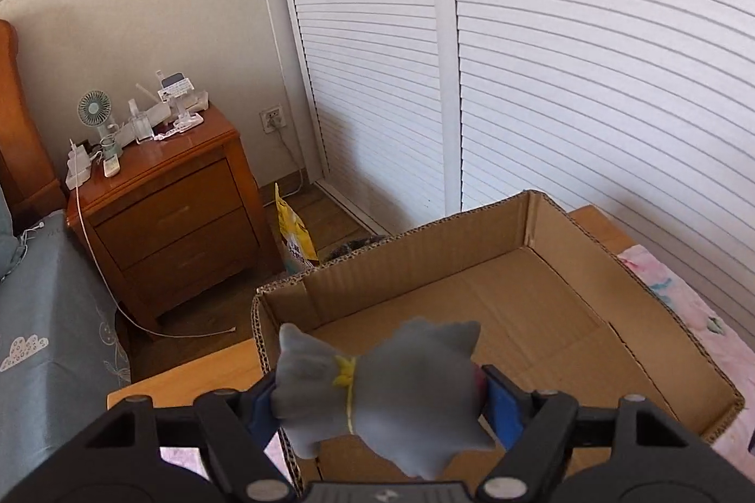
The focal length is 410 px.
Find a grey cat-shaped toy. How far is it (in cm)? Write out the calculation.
Pixel: (410, 397)
Edge pixels: (271, 405), (484, 397)
Span in pixels = √((484 - 271)² + (405 - 397)²) = 213 px
Physical span ≈ 6.6 cm
Distance from the camera = focal length · physical span / span in pixels = 410 · 6.6 / 213 = 12.7 cm
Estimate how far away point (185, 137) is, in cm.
86.4
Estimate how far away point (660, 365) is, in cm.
23.4
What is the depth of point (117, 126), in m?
0.874
